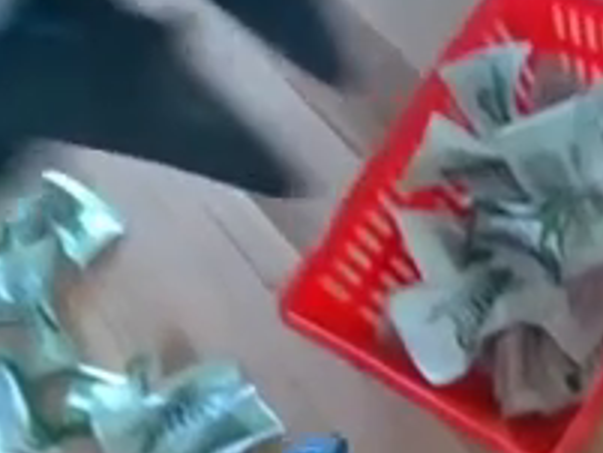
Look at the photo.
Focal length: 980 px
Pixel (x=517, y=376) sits 33.4 cm from the camera.
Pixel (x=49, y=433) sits 42.6 cm from the camera.
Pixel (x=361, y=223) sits 34.8 cm from the camera.
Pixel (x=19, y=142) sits 50.4 cm from the camera.
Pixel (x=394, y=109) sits 42.2 cm from the camera.
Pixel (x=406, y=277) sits 37.0 cm from the camera.
